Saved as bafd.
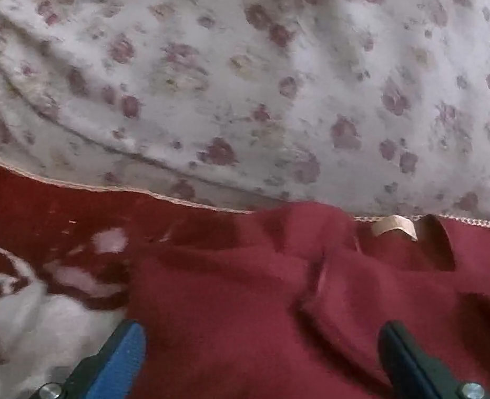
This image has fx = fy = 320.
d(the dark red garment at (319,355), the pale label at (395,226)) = 152 mm
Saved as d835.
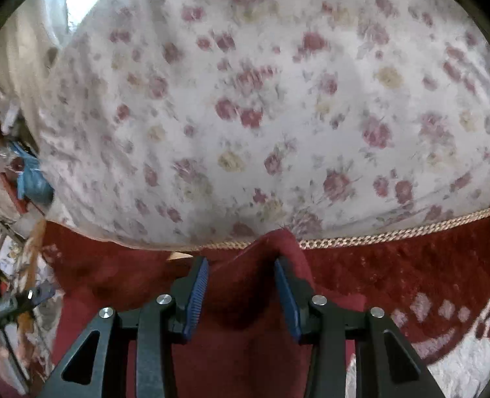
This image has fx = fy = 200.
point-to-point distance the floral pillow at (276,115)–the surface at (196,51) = 120 mm
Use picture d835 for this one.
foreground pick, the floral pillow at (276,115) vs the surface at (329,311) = The surface at (329,311)
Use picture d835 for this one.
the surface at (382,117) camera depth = 132 mm
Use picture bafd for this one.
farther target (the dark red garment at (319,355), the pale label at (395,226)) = The pale label
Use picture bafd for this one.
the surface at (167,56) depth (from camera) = 273 mm
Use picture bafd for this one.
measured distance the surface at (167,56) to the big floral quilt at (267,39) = 91 mm
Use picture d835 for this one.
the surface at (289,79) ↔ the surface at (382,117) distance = 90 mm
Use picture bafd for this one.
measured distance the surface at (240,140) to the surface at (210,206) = 71 mm
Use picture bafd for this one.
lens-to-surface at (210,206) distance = 309 mm
